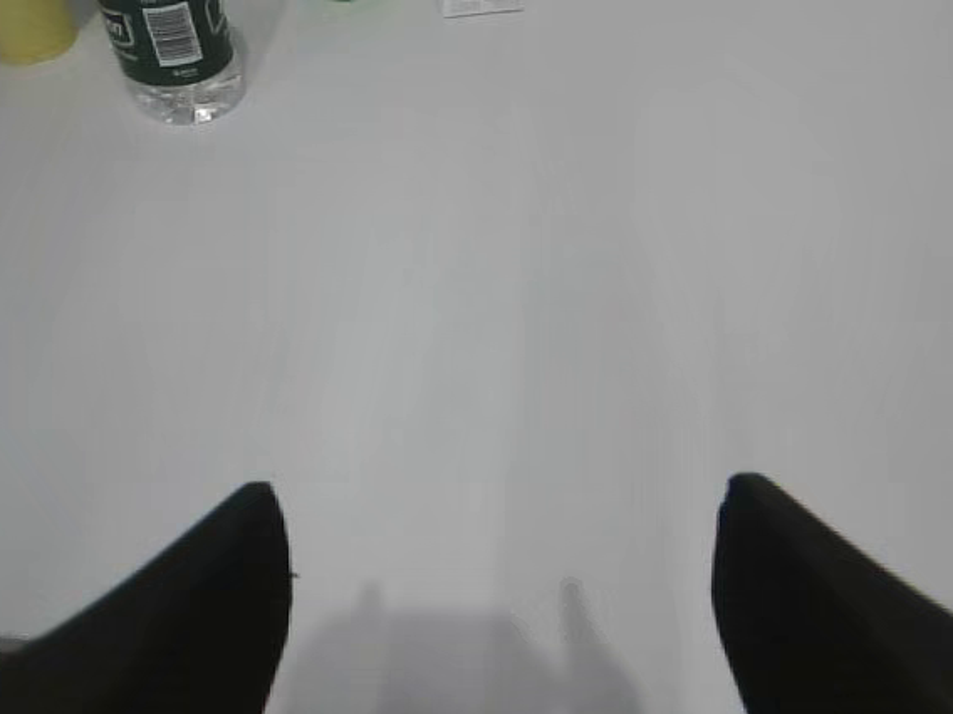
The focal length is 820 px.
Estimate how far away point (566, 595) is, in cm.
28.4
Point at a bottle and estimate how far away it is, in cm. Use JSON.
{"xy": [182, 66], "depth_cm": 39.7}
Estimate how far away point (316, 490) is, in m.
0.305
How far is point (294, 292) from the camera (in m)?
0.358
